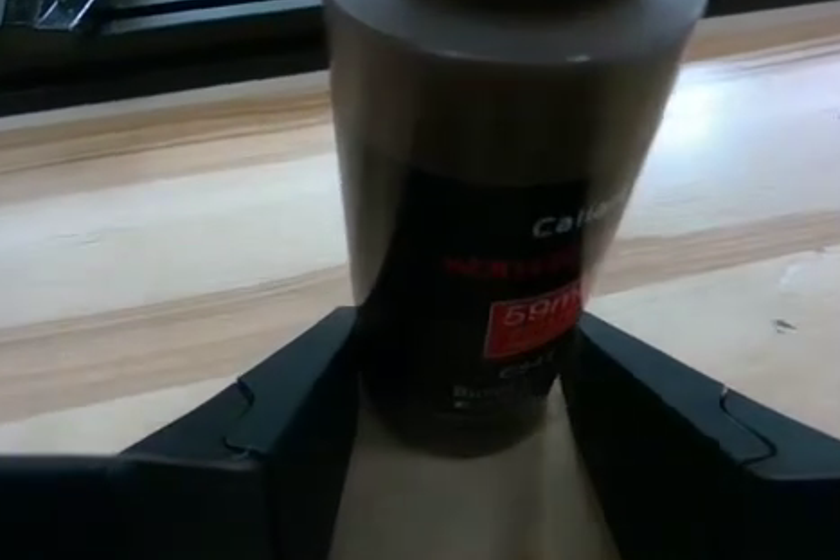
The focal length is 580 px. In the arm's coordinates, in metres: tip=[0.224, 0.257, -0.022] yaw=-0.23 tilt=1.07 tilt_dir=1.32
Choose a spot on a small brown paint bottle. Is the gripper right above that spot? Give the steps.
Small brown paint bottle: pixel (502, 186)
Spot straight below the gripper: (461, 348)
Offset right in the picture ≈ -0.002 m
Offset up in the picture ≈ -0.015 m, after correcting for the viewing angle (in raw pixels, the point is above the landing spot)
Picture right, in the arm's axes = (cos(yaw), sin(yaw)) = (cos(-0.23), sin(-0.23)) = (0.974, -0.228)
Picture up, in the arm's axes = (-sin(yaw), cos(yaw)) = (0.228, 0.974)
Move = offset right * picture right + offset up * picture up = -0.002 * (0.974, -0.228) + (-0.015) * (0.228, 0.974) = (-0.005, -0.014) m
Goal = tip + move = (0.224, 0.257) + (-0.005, -0.014) = (0.219, 0.243) m
Length of the move = sqrt((-0.005)^2 + (-0.014)^2) = 0.015 m
Lined up (within 0.02 m)? 0.015 < 0.02, so yes
